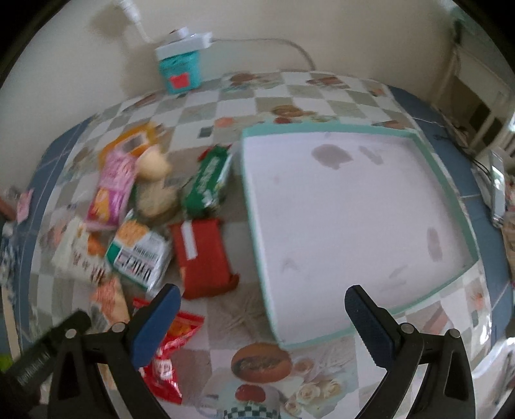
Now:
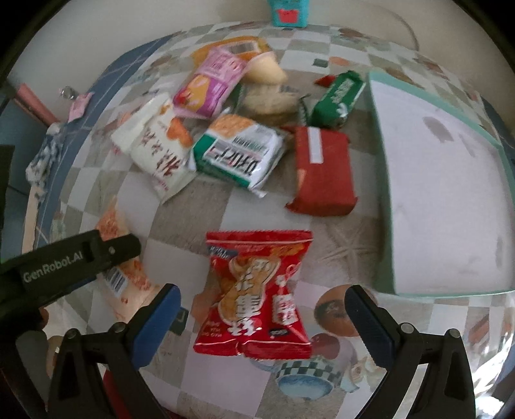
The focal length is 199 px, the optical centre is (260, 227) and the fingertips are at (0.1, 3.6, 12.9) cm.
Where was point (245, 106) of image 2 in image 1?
[140, 211]
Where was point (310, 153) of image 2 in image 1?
[186, 250]
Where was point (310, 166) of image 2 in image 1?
[187, 262]
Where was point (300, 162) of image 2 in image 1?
[180, 261]
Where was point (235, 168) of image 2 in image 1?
[136, 275]
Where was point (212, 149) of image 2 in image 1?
[119, 257]
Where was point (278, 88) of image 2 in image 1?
[162, 183]
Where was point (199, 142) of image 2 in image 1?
[109, 251]
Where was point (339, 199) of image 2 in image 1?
[214, 284]
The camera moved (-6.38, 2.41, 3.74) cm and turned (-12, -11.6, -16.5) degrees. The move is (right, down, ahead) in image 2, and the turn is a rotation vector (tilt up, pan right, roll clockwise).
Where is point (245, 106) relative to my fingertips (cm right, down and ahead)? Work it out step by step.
In image 1: (140, 211)
Lens distortion: too large to triangulate
Depth by eye ≈ 16.4 cm
Right of the camera ≈ -1.5 cm
Down from the camera ≈ -11.5 cm
Offset = (right, down, depth) − fingertips = (-1.5, -11.5, 16.4) − (0.1, 3.6, 12.9) = (-1.6, -15.1, 3.5) cm
Between the fingers? no
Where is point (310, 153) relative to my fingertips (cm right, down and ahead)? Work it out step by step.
In image 1: (186, 250)
Lens distortion: too large to triangulate
Depth by eye ≈ 13.1 cm
Right of the camera ≈ 3.5 cm
Down from the camera ≈ -5.3 cm
Offset = (right, down, depth) − fingertips = (3.5, -5.3, 13.1) − (0.1, 3.6, 12.9) = (3.4, -8.9, 0.2) cm
Between the fingers? no
